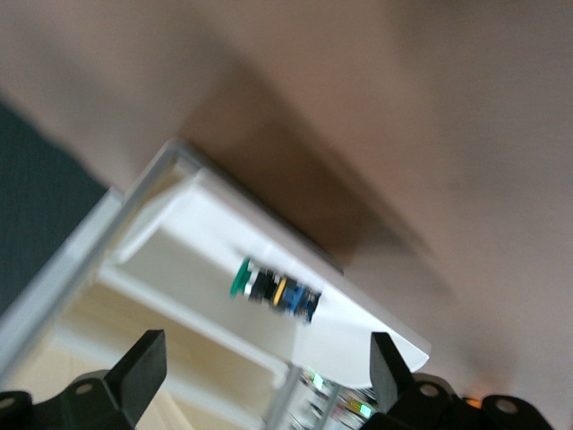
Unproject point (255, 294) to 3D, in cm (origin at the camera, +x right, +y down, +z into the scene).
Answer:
(-3.6, 8.0, 36.8)

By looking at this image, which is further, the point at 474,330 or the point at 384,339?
the point at 474,330

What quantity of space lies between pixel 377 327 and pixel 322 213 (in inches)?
4.89

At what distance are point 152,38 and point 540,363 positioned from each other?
531mm

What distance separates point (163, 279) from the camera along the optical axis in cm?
36.6

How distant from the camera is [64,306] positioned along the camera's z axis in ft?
1.018

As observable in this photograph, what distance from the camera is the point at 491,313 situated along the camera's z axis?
36.8cm

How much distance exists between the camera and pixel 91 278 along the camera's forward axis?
12.84 inches

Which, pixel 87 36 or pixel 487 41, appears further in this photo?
pixel 87 36

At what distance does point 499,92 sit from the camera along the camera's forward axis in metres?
0.163

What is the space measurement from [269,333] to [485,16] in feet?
1.230

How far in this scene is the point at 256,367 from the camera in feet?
1.367

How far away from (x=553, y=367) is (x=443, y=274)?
0.678ft

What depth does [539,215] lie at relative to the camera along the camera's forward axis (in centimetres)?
21.5

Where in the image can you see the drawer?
(358,336)

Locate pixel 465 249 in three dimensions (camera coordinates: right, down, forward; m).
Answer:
(0.148, 0.026, 0.290)

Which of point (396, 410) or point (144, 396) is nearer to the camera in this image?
point (396, 410)

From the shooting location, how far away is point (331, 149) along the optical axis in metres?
0.265
